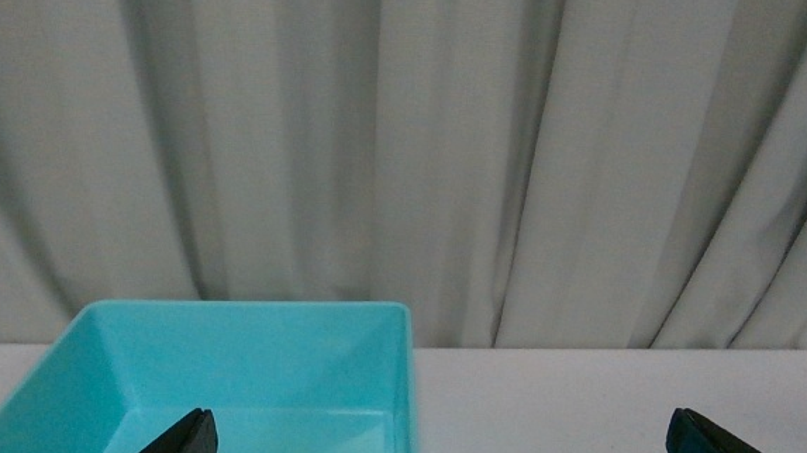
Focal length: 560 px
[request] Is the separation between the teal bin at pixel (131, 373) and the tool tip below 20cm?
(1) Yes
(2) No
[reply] 2
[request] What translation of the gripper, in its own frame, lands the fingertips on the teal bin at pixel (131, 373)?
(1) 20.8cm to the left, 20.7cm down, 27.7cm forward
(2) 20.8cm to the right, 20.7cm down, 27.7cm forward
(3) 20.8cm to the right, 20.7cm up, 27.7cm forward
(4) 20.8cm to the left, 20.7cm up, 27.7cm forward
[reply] 1
